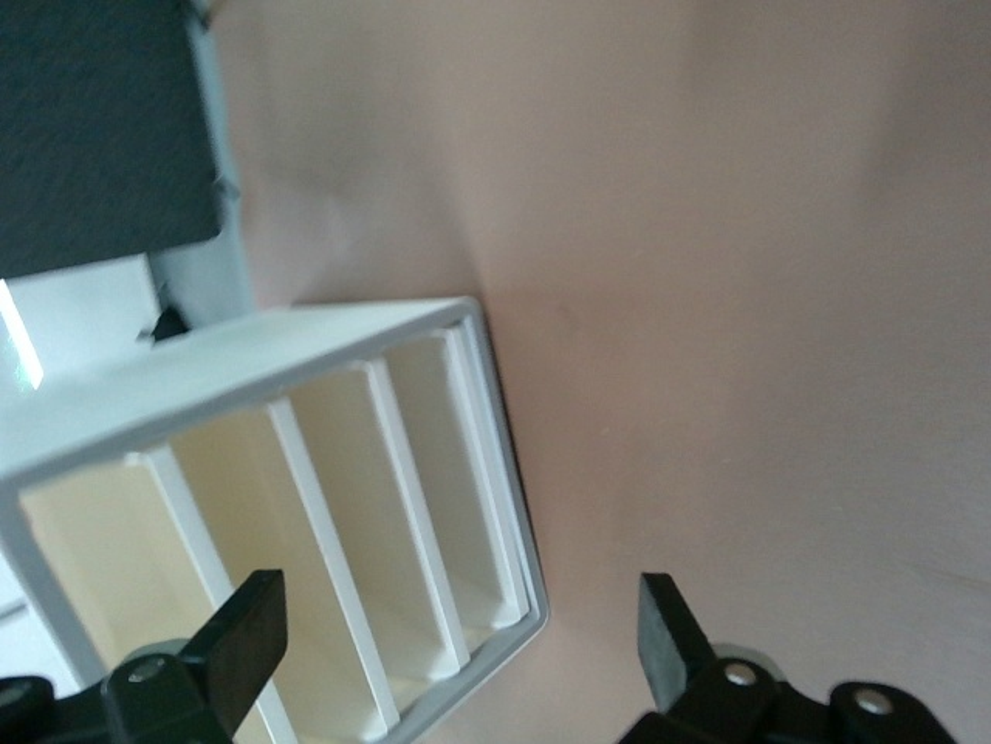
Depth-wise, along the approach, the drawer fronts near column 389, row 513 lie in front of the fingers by 24.8 centimetres.
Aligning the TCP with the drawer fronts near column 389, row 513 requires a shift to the left.
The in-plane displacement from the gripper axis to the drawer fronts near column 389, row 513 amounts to 6.7 centimetres to the left and 5.3 centimetres down.
